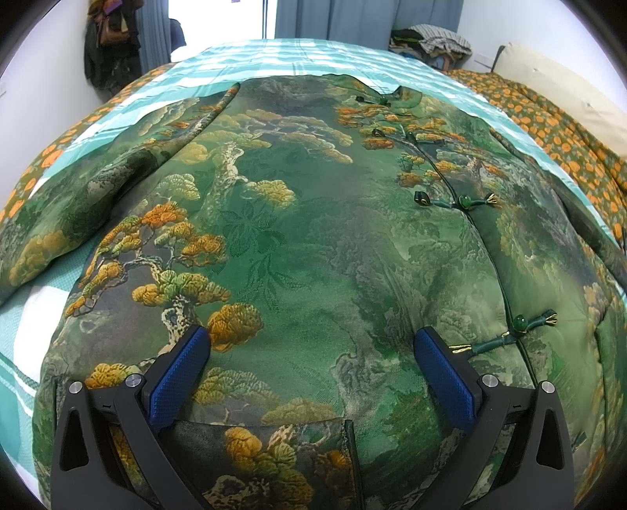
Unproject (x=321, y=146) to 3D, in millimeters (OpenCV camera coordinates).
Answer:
(9, -90, 175)

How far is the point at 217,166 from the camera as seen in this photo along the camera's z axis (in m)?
0.158

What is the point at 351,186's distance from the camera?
0.150 meters

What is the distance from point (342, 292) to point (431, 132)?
0.789 ft

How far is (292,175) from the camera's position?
154 millimetres

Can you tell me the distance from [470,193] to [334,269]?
0.457 ft

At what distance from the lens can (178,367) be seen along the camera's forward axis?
7.2 cm

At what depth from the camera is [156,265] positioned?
0.117m

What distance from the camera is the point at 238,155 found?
164 mm

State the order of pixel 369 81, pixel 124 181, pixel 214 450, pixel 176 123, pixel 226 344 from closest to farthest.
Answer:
pixel 214 450
pixel 226 344
pixel 124 181
pixel 176 123
pixel 369 81

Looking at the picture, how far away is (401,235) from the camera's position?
0.432ft

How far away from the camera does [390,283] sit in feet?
0.383

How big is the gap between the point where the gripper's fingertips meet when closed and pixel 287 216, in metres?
0.062

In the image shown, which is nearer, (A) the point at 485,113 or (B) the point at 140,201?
(B) the point at 140,201

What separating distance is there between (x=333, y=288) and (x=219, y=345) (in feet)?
0.197

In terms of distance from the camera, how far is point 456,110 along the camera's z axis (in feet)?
0.959

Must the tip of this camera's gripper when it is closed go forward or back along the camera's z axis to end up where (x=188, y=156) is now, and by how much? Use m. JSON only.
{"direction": "forward", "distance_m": 0.032}

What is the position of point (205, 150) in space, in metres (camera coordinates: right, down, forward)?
(-0.084, -0.088, 0.167)

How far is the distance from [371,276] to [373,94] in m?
0.278

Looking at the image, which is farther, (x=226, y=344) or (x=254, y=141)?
(x=254, y=141)

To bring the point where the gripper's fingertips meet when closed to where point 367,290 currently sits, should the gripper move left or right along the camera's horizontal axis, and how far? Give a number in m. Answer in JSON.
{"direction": "right", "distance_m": 0.028}

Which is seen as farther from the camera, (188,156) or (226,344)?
(188,156)

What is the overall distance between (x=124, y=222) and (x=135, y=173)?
45 mm

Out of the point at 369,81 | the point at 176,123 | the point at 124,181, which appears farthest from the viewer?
the point at 369,81

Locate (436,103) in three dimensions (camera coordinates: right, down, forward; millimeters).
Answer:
(207, -256, 291)

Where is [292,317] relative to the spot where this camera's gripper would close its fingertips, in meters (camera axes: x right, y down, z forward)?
(-0.008, -0.009, -0.024)
